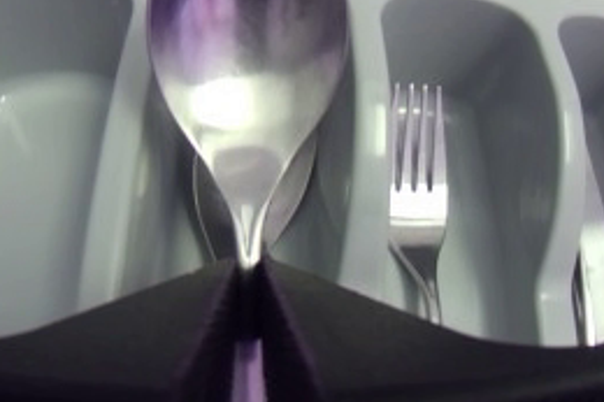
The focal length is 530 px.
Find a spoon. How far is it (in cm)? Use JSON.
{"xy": [247, 5], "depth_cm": 9.7}
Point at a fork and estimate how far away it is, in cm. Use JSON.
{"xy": [419, 124], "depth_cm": 18.2}
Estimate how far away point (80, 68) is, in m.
0.195
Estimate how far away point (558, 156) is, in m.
0.143
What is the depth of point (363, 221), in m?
0.140
